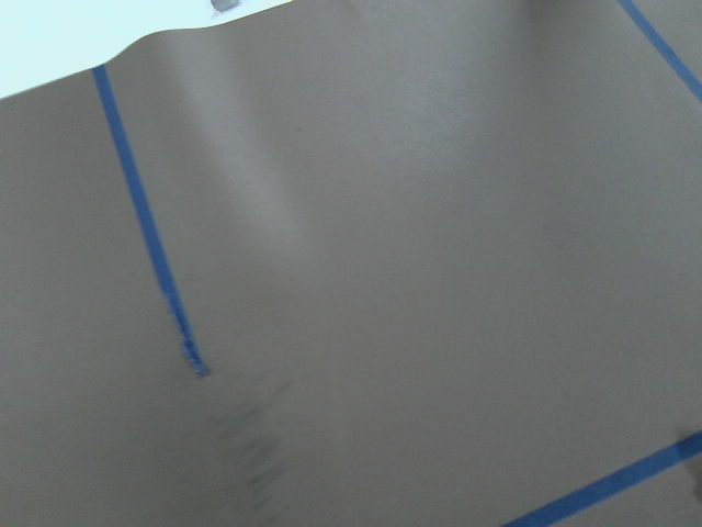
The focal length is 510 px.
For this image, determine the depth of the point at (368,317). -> 315 millimeters
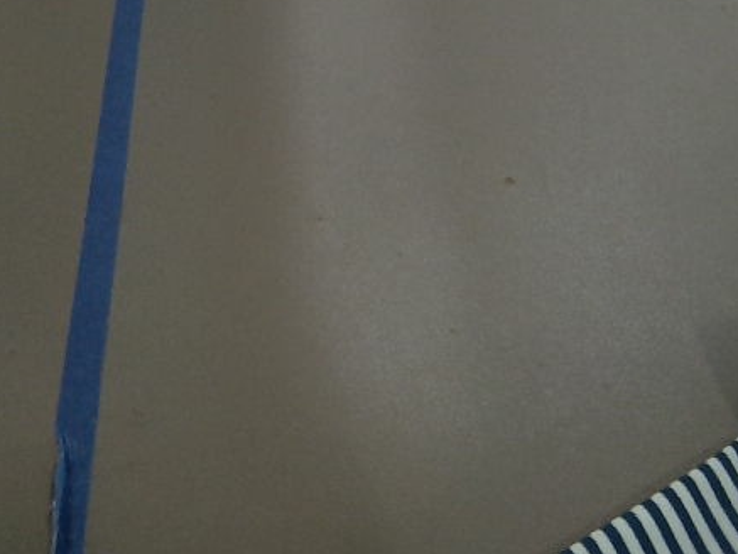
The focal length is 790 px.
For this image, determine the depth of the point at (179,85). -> 254 millimeters
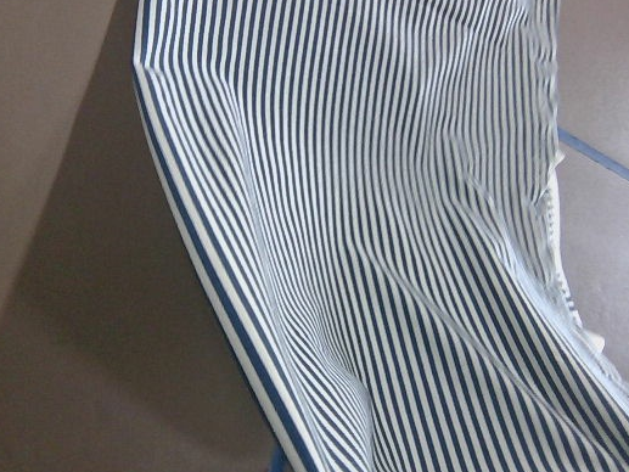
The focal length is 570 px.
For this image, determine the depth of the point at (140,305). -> 296 millimeters
